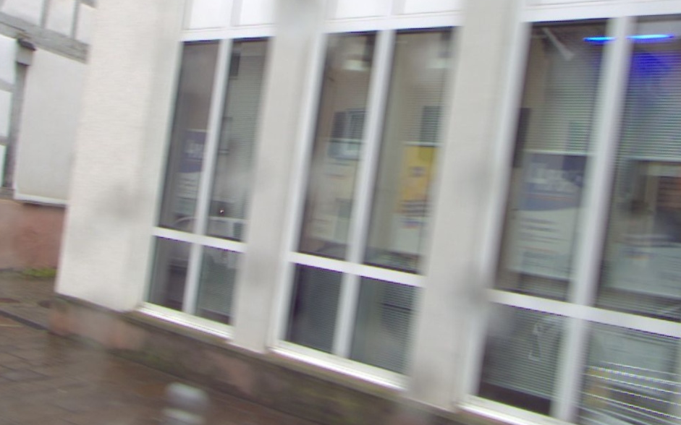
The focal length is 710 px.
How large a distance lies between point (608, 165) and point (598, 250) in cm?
54

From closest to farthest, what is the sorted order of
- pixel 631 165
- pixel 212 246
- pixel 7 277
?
pixel 631 165, pixel 212 246, pixel 7 277

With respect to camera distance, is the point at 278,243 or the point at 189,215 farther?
the point at 189,215

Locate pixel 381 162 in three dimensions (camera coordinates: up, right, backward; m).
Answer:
(0.39, 0.32, -5.81)

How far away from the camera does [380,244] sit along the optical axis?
19.7 ft

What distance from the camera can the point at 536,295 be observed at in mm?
4929

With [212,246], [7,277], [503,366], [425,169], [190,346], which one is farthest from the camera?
[7,277]

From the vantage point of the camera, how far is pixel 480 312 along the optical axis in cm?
517

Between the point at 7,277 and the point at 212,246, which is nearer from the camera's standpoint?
the point at 212,246

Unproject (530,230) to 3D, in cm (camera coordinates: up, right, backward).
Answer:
(-13, 138, -536)

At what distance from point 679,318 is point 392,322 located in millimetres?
2100

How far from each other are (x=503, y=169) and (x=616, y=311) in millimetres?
1194

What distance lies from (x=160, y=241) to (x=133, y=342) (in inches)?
43.0

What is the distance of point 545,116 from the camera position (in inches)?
212

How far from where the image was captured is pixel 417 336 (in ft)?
17.1

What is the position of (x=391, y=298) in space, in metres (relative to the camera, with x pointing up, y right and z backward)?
(-0.68, 0.41, -5.86)

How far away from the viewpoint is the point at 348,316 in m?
5.78

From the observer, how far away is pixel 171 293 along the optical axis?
287 inches

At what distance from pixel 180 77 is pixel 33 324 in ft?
11.5

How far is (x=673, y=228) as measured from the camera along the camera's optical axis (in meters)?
4.80

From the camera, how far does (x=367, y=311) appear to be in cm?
593

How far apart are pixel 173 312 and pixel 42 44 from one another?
24.1ft

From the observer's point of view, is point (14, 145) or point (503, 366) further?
point (14, 145)
